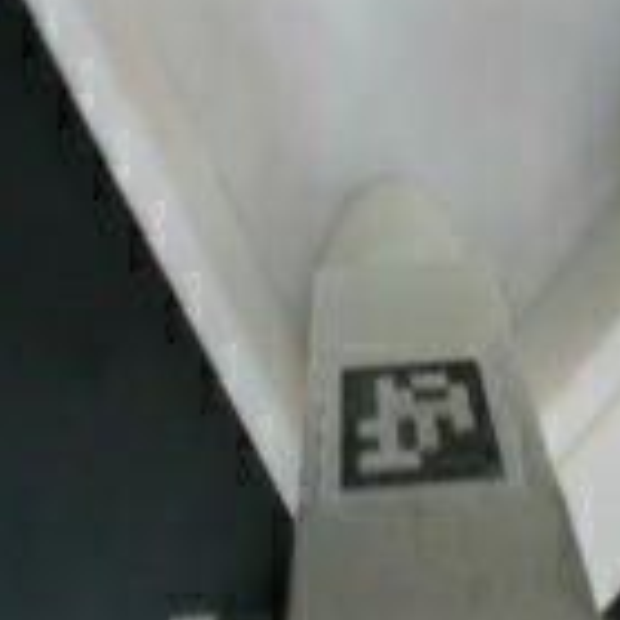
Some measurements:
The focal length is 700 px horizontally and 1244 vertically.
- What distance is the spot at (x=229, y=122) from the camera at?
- Around 15.2 centimeters.
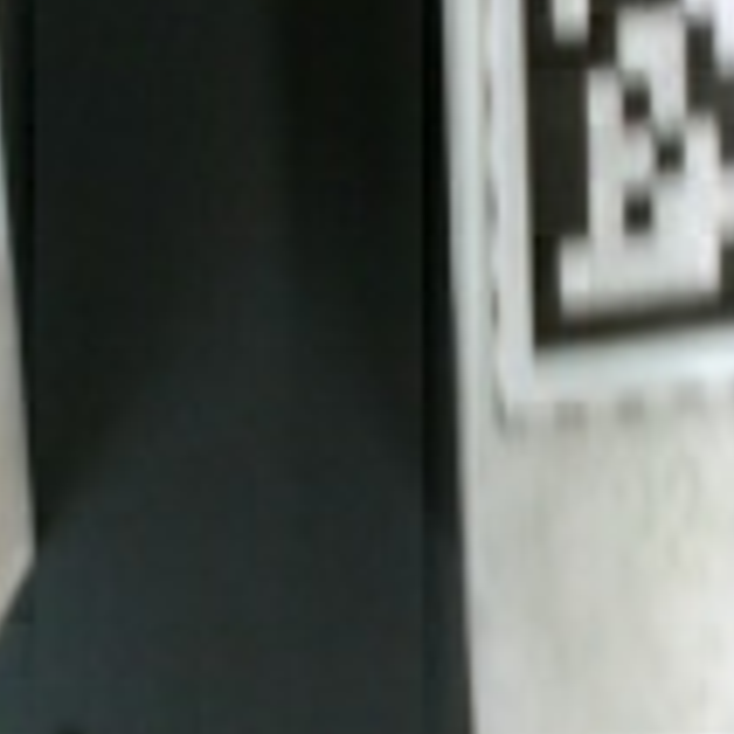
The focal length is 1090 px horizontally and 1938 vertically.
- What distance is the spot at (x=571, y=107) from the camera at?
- Around 8.2 centimeters.
